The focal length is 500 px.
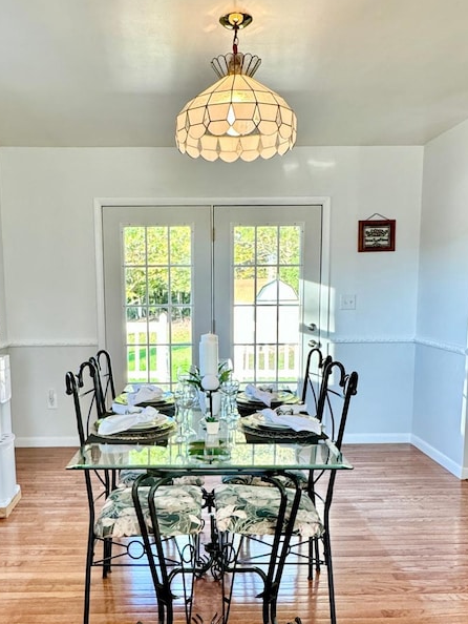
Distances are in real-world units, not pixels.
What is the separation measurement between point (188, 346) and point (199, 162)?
1.45 metres

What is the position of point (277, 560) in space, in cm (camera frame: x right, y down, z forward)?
(18, 103, 200)

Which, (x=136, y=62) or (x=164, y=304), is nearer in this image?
(x=136, y=62)

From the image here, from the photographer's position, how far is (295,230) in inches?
163

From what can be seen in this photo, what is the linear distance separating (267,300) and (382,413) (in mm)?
1378

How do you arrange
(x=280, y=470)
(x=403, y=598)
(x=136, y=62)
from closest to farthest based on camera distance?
1. (x=280, y=470)
2. (x=403, y=598)
3. (x=136, y=62)

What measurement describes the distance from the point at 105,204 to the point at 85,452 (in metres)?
2.66

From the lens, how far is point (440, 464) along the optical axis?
3.74 meters

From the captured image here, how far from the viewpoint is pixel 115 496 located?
193cm

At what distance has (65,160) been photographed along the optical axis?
398cm

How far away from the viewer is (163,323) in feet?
13.3

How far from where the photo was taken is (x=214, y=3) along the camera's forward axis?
2.10 meters

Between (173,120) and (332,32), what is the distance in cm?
135

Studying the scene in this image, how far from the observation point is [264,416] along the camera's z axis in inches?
81.9

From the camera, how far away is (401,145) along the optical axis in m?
4.20

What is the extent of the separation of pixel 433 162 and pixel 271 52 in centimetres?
203

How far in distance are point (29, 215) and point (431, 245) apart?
3.18 m

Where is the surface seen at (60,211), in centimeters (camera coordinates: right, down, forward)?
(-140, -80, 399)

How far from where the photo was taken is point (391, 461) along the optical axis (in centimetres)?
380

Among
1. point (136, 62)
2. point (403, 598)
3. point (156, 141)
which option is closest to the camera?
point (403, 598)

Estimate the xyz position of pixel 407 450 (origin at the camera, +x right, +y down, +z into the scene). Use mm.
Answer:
(1408, 1133, 4086)

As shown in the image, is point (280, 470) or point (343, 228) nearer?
point (280, 470)

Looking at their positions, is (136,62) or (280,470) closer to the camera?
(280,470)
